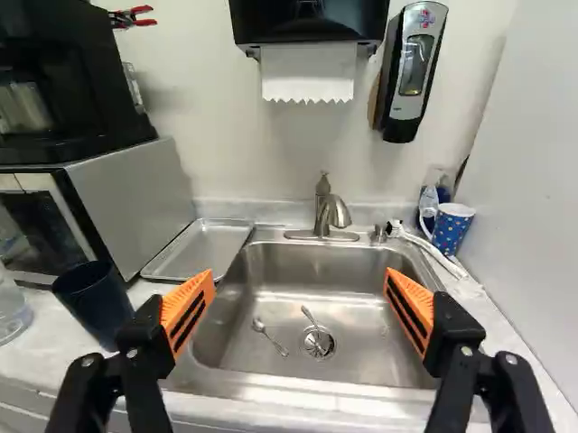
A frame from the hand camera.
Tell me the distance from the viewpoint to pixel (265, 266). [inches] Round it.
Around 30 in

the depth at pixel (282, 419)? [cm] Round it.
Around 33 cm

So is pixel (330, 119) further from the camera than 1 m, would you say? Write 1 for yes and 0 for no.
0

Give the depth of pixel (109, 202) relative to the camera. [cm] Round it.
Around 47 cm

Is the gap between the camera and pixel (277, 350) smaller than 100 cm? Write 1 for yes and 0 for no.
1

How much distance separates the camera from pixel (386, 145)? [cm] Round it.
Around 69 cm

